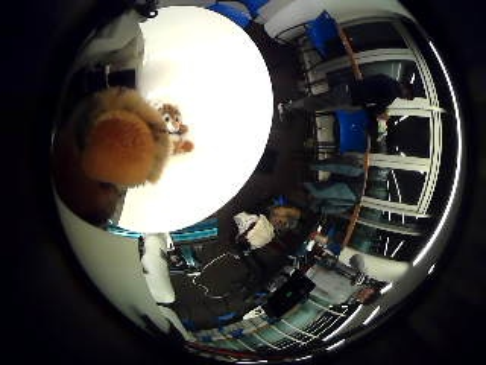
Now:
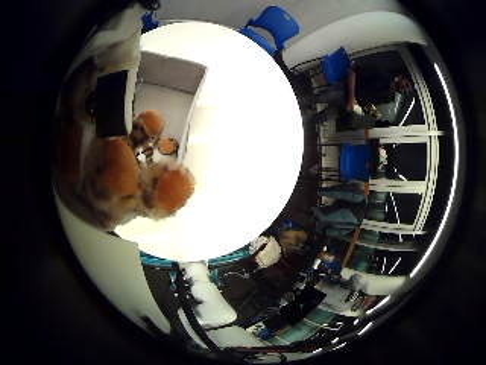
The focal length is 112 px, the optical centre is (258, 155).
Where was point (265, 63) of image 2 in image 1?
[217, 24]
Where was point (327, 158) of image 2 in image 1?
[322, 131]
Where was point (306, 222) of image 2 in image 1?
[301, 200]
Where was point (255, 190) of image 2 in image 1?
[203, 154]
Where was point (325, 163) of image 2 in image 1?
[320, 136]
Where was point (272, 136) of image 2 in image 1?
[222, 91]
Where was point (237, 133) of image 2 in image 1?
[176, 91]
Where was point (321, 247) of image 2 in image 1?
[313, 226]
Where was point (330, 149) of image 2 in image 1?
[324, 121]
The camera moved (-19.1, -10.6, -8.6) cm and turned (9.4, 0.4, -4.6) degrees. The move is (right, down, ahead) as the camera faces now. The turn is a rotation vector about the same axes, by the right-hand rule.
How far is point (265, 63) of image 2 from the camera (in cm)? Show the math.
Match in image 1: (217, 24)
Lens distortion: too large to triangulate
Depth ≈ 49.8 cm
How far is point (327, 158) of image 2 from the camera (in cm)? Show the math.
Match in image 1: (322, 131)
Lens distortion: too large to triangulate
Depth ≈ 241.5 cm
